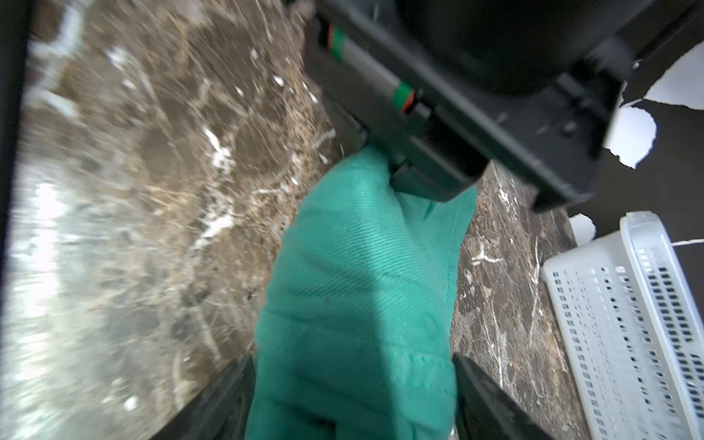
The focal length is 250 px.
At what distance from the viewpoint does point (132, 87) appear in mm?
147

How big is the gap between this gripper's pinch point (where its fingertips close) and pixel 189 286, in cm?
10.2

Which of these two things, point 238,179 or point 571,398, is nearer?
point 238,179

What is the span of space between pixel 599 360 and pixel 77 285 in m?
0.48

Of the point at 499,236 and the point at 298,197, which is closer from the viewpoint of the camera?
the point at 298,197

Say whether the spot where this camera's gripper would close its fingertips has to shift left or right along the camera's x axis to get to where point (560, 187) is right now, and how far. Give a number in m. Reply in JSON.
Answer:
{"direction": "right", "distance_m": 0.055}

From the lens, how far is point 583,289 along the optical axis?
0.990 feet

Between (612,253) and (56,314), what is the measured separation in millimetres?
459

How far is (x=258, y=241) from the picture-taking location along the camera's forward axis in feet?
0.54

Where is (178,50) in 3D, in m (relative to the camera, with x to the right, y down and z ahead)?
(-0.114, -0.109, 0.165)

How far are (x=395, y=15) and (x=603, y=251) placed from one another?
14.49 inches

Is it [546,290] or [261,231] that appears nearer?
[261,231]

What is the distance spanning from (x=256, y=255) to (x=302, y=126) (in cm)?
10.6

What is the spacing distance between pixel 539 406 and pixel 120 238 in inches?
16.20

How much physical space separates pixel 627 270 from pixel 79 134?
0.47 metres

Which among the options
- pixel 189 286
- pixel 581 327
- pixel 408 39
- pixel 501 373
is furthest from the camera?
pixel 581 327

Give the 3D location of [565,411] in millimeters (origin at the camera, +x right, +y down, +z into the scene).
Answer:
(270, 216, 305)

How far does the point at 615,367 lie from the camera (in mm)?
278

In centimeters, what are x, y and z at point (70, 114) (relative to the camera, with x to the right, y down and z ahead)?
(-14.6, -5.4, 12.9)

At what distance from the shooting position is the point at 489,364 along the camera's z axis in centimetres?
25.2

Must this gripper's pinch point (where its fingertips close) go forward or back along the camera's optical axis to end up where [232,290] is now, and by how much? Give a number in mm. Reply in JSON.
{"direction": "forward", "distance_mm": 54}

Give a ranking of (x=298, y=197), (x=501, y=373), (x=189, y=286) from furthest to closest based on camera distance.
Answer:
(x=501, y=373)
(x=298, y=197)
(x=189, y=286)

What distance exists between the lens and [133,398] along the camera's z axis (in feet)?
0.38

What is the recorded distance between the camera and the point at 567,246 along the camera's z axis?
1.415 ft

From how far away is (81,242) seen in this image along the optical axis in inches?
4.74

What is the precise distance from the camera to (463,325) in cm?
24.6

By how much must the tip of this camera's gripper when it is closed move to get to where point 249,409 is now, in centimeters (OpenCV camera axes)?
(-3.7, 1.3, -0.4)
